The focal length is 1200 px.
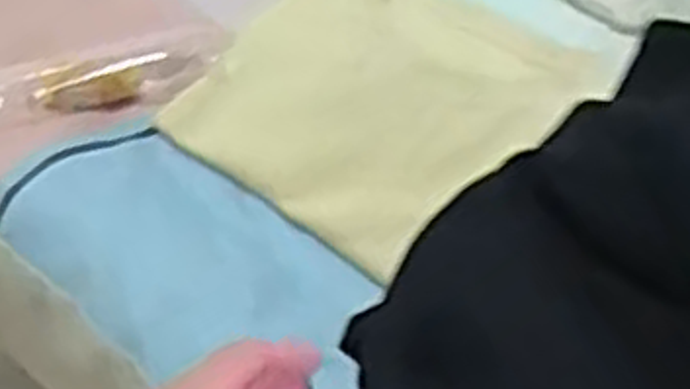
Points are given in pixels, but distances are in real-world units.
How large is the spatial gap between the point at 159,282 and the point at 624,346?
316mm

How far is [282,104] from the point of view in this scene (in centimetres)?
82.8

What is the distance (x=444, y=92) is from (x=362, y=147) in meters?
0.07

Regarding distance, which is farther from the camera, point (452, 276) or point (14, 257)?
point (14, 257)

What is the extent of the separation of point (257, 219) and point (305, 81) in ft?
0.40

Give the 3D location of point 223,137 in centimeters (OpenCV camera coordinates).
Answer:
(-8.3, -3.9, 82.4)

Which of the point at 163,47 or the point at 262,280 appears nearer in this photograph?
the point at 262,280

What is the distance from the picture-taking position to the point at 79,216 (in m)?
0.80

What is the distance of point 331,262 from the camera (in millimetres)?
744

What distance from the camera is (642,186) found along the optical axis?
21.22 inches

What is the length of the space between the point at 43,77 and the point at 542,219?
42.5cm

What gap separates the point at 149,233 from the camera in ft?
2.48

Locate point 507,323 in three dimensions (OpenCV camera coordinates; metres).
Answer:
(0.071, 0.056, 0.525)

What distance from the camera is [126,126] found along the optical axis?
843 mm

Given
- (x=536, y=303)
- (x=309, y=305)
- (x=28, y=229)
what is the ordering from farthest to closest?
1. (x=28, y=229)
2. (x=309, y=305)
3. (x=536, y=303)

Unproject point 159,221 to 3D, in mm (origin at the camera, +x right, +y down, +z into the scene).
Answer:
(-117, 17, 763)

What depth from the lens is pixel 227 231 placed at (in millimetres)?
753

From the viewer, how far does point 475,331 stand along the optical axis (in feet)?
1.73

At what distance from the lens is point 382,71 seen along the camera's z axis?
834 mm

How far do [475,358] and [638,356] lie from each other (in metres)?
0.07

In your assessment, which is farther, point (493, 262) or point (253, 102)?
point (253, 102)

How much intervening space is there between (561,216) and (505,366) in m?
0.07

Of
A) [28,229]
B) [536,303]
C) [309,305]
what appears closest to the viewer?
[536,303]
